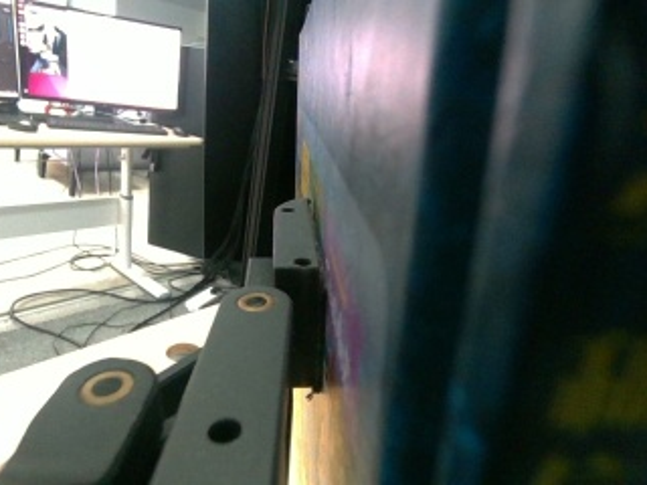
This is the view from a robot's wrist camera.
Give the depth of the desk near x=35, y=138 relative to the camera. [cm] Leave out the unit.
137.7
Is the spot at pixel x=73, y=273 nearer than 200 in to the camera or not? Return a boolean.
True
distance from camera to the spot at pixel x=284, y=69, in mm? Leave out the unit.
1625
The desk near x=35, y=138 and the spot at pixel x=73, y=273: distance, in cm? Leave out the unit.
82.0
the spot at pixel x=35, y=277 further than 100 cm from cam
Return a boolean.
True
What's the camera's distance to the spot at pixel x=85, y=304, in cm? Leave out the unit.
176.9
